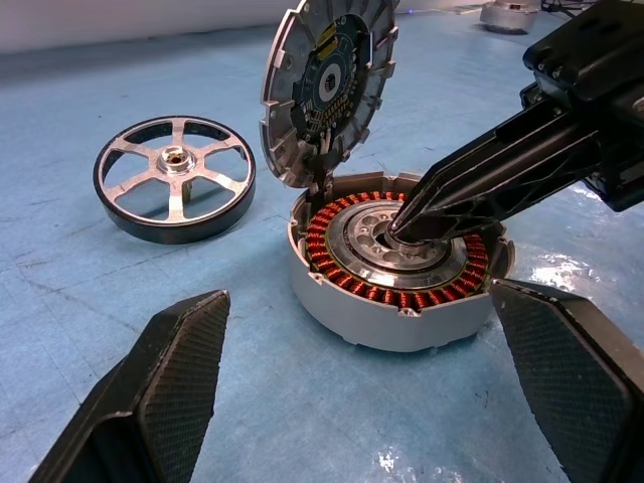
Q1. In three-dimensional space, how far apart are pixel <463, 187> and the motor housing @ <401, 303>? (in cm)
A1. Estimated: 4.7 cm.

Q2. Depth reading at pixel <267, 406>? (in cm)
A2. Approximately 13.4 cm.

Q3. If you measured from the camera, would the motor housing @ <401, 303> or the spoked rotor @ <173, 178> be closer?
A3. Going with the motor housing.

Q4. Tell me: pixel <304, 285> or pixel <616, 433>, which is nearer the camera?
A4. Pixel <616, 433> is closest.

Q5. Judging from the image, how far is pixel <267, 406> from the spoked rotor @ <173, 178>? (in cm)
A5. It's about 12.6 cm.

